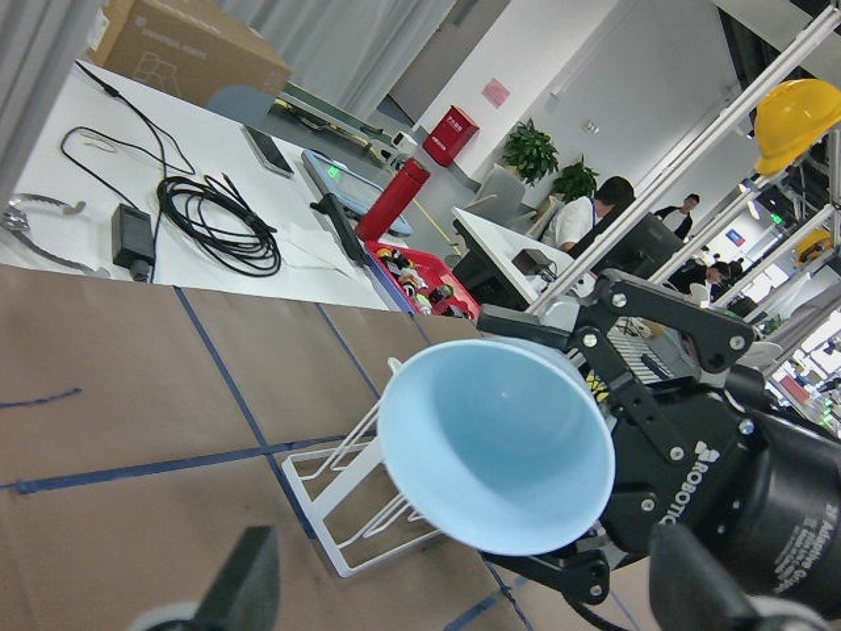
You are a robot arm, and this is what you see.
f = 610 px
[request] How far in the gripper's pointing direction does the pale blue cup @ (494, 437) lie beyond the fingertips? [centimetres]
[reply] About 10.6 cm.
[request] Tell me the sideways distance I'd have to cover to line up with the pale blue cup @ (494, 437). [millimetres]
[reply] 18 mm right.
